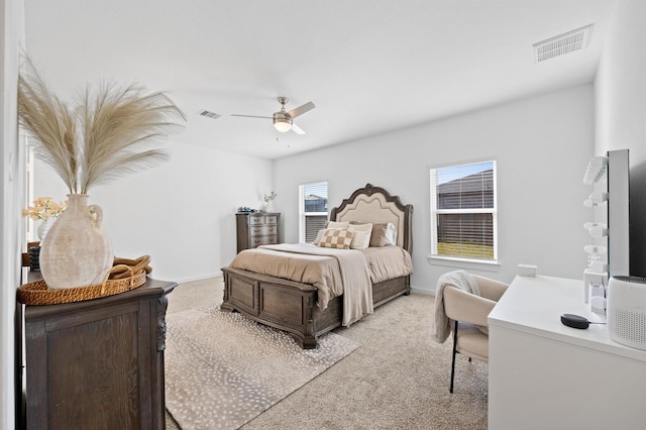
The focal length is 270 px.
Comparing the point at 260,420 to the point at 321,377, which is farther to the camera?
the point at 321,377

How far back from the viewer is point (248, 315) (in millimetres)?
3154

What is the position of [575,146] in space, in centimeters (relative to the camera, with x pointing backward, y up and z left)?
(-313, 79, -292)

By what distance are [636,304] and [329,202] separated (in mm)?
4795

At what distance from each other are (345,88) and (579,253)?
332 cm

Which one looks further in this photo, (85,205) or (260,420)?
(260,420)

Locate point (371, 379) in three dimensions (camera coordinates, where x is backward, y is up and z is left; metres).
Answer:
(-2.06, -1.25, -0.37)

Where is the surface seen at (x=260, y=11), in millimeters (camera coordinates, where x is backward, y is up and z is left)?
(-1948, 1462, 446)

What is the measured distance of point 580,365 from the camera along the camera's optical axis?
1.03 meters

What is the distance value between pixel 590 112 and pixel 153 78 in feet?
15.6

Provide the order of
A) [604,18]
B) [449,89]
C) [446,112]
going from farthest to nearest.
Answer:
[446,112], [449,89], [604,18]

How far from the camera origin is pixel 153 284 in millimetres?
1172

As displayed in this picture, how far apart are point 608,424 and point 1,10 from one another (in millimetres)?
2052

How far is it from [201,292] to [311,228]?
2.59 meters

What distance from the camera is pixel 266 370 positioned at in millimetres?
2170

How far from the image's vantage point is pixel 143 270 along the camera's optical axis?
4.11ft

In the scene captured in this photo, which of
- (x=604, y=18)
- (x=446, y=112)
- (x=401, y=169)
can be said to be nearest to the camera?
(x=604, y=18)

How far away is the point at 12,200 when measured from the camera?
683mm

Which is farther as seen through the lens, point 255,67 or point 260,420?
point 255,67

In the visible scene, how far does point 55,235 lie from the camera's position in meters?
0.92

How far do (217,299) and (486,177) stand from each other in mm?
4269

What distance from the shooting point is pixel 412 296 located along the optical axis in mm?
4176

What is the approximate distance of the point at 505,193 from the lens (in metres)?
3.62
